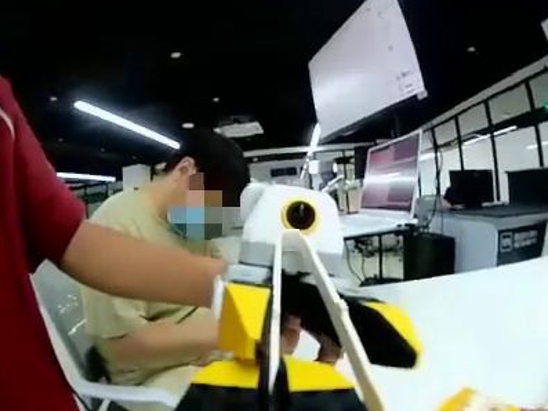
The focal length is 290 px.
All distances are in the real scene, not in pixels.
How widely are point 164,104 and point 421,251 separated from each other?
3767 millimetres

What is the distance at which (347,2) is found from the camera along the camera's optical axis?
2.036m

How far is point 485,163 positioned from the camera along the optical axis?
3410 mm

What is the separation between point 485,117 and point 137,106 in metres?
5.084

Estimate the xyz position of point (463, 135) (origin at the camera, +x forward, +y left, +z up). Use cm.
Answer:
(381.9, -300.4, 115.7)

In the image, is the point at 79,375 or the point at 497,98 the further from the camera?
the point at 497,98

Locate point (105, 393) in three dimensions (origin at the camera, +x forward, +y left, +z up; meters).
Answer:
(0.480, 0.392, -0.430)

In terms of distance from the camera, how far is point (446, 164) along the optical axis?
169.48 inches

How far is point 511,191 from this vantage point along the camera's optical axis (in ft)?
8.392

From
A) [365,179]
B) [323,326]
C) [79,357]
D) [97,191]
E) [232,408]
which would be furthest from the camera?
[97,191]

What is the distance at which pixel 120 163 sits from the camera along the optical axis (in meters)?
4.804

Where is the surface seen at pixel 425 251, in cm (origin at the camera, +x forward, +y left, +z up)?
(219.2, -128.6, -37.5)

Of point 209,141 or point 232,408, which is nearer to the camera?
point 232,408

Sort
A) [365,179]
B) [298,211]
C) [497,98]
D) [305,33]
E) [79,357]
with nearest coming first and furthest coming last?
[298,211] → [79,357] → [365,179] → [305,33] → [497,98]

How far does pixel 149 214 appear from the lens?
0.660 meters

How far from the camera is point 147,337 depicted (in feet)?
1.822

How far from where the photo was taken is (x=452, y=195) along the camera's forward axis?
2.520m

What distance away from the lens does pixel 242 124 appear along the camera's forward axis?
4.762m

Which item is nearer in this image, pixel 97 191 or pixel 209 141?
pixel 209 141

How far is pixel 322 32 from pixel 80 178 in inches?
183.04

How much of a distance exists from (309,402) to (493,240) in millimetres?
2280

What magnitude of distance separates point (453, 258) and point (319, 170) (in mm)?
3056

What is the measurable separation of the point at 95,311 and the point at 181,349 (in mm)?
218
